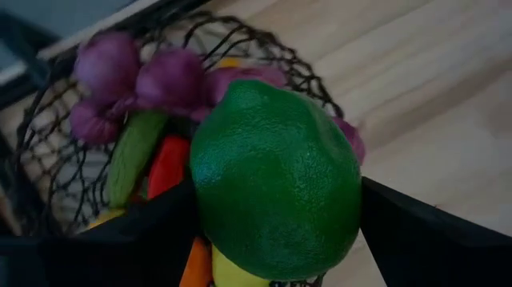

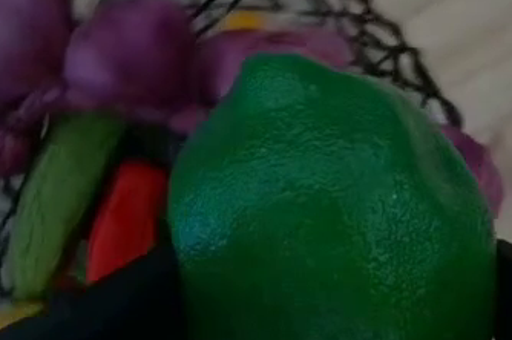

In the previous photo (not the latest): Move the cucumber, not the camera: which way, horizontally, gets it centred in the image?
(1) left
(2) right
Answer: (2) right
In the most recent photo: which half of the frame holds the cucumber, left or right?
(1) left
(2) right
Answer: (1) left
